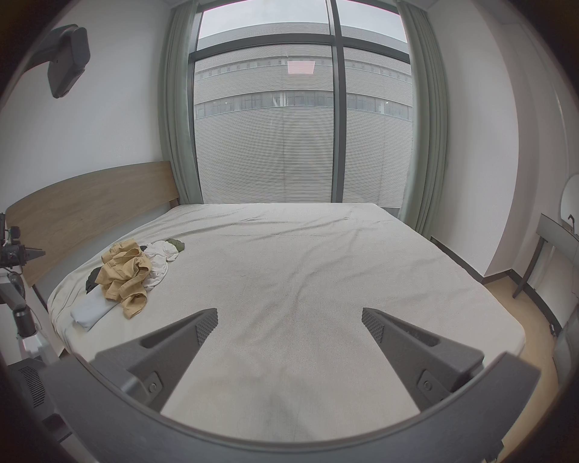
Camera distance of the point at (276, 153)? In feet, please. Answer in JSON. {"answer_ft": 4.5}
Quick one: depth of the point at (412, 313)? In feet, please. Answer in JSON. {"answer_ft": 1.0}
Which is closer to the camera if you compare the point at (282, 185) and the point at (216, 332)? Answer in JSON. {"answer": "point at (216, 332)"}
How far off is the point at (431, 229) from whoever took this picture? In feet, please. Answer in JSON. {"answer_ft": 4.0}
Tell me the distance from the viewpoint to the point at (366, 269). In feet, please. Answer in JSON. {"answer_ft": 1.7}
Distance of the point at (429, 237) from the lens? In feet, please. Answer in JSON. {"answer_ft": 4.1}
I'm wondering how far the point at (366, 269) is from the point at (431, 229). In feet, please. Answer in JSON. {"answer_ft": 4.4}
